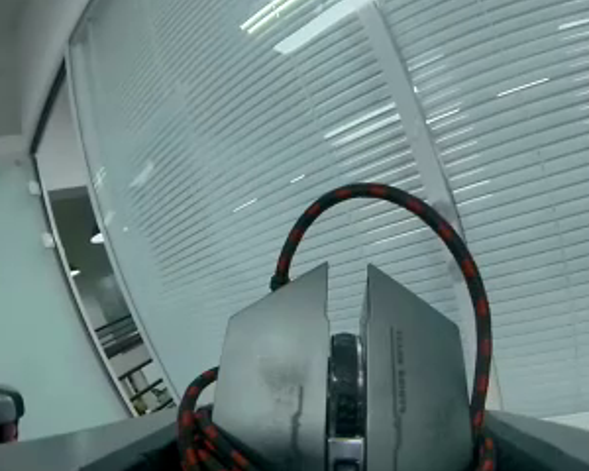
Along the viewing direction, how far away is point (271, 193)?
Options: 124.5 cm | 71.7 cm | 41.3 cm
71.7 cm
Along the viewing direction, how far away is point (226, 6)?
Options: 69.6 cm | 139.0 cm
69.6 cm
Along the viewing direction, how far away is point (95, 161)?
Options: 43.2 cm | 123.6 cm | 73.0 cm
123.6 cm
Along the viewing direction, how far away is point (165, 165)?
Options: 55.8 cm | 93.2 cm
93.2 cm
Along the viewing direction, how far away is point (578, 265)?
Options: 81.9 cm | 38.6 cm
38.6 cm
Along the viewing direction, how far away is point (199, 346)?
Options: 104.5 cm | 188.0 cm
104.5 cm
